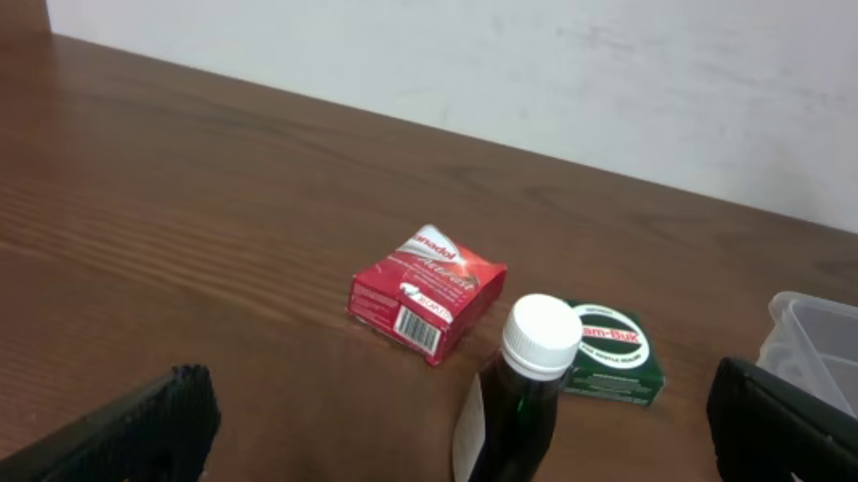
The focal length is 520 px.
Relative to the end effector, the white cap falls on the right.
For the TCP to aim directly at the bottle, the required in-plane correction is 24 millimeters to the right and 99 millimeters down.
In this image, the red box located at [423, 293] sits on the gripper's left.
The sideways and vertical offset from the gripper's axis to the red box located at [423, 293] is 17 millimeters to the left and 116 millimeters down.
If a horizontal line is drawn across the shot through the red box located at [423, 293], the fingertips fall below it.
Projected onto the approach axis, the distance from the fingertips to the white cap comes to 92 millimeters.
